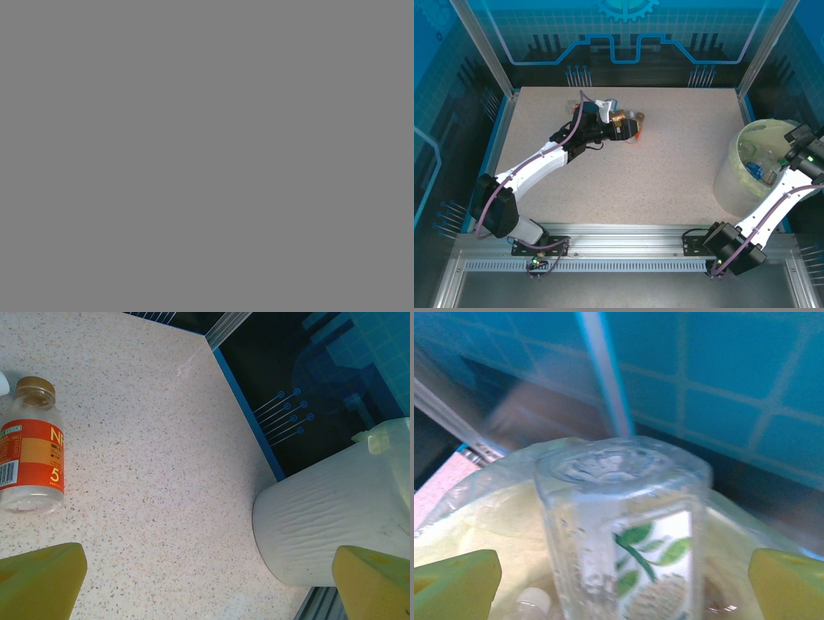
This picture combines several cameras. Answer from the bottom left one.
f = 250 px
Query: If the end effector travels 30cm straight along where it's pointed, does it stop short of the orange-labelled bottle near [32, 456]? Write 1 for yes and 0 for no.
Result: 0
Query: How far does the arm still need to advance before the fingertips are even with the white-walled bin near [320, 523]? (in cm) Answer in a sentence.
Result: Along the gripper's pointing direction, the white-walled bin near [320, 523] lies ahead of the fingertips by 25.2cm.
Query: Quick one: lateral offset from the jaws to the orange-labelled bottle near [32, 456]? (in cm) Answer in a sentence.
Result: The lateral move that lines the hand up with the orange-labelled bottle near [32, 456] is 17.1cm left.
